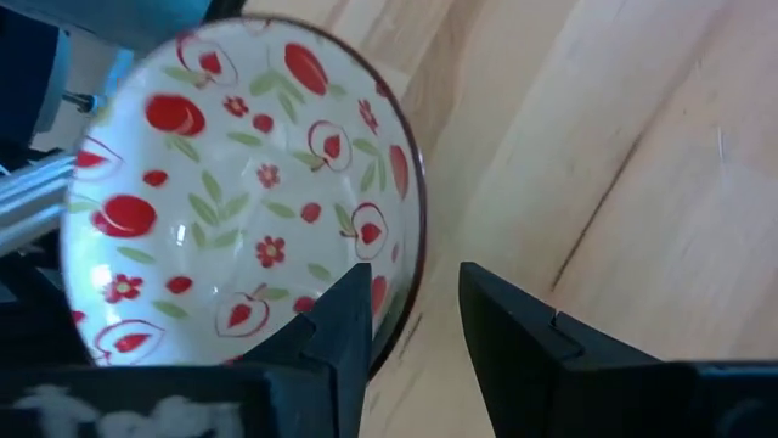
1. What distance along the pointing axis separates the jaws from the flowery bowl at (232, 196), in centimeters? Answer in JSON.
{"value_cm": 5.5}
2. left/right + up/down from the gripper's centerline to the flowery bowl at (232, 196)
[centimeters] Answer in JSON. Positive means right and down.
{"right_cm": -7.2, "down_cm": -0.8}
